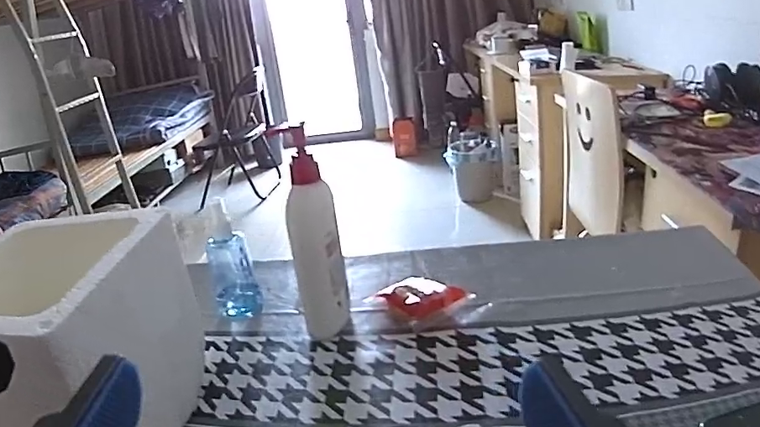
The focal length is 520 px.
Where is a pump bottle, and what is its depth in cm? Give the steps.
Pixel: (317, 245)
Opposite edges: (295, 128), (330, 338)
Apparent size = sqrt((330 - 295)**2 + (338 - 128)**2) = 213 px
Actual size ~ 19.6 cm
Distance from the camera = focal length * actual size / apparent size = 520 * 19.6 / 213 = 47.8 cm
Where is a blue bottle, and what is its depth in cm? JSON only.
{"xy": [233, 270], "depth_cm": 52.1}
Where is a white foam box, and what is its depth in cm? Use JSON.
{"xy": [77, 320], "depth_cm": 26.2}
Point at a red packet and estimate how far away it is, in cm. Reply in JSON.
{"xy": [421, 299], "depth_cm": 47.7}
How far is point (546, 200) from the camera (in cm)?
187.4
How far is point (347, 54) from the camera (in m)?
3.890
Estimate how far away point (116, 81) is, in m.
3.973
